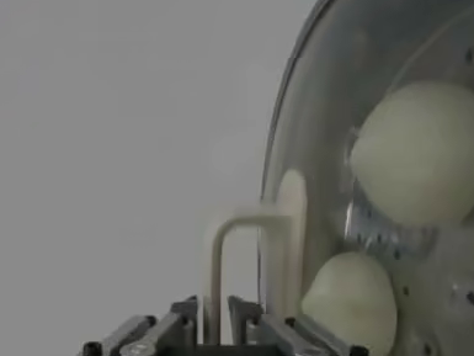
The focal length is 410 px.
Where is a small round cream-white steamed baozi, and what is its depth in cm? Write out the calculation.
Location: (421, 153)
Endpoints: (406, 224), (441, 82)
Apparent size = √((441 − 406)² + (224 − 82)²) = 146 px
Physical size ≈ 6.9 cm
Depth = focal length × physical size ÷ apparent size = 410 × 6.9 ÷ 146 = 19.4 cm
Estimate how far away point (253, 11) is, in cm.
48.8
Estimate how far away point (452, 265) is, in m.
0.210
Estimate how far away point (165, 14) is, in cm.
47.7
